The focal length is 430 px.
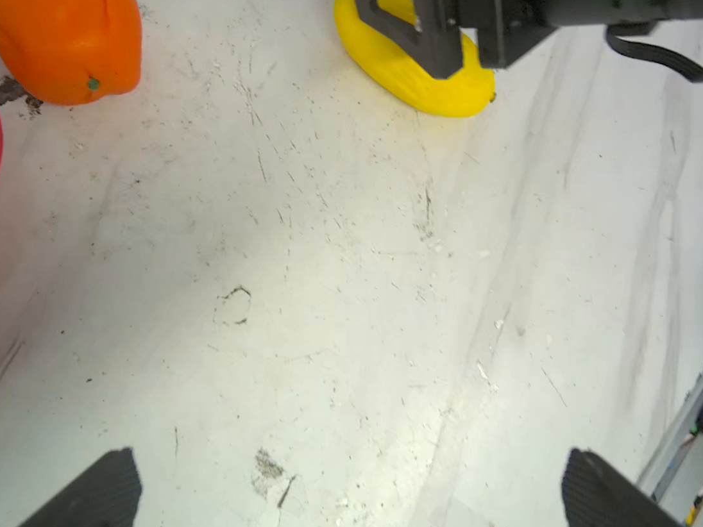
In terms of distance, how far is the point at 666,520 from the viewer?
0.247 feet

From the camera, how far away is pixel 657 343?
33.8 centimetres

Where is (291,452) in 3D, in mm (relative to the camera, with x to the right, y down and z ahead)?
(-34, 101, 257)

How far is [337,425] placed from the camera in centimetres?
26.6

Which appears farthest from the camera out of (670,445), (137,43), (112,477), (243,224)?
(670,445)

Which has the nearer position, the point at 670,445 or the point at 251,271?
the point at 251,271

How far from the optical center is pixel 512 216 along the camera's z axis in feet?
1.060

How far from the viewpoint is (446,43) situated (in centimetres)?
20.7

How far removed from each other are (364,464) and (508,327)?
13.1 cm

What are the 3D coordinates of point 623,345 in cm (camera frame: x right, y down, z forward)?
(20.6, 5.7, 33.0)

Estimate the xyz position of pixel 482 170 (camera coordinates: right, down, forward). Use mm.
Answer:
(99, -67, 323)

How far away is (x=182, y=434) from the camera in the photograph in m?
0.244

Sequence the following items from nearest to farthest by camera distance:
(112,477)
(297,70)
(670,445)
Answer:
1. (112,477)
2. (297,70)
3. (670,445)

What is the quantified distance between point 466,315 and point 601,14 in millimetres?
183

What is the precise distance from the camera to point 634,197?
0.358 metres

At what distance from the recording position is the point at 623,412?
1.049 feet

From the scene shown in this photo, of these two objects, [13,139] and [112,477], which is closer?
[112,477]

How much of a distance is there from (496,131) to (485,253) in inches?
3.72

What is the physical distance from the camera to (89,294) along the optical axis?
24.3cm

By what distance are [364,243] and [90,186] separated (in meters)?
0.167

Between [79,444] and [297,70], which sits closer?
[79,444]

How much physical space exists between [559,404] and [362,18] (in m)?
0.275

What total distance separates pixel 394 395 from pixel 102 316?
0.175m
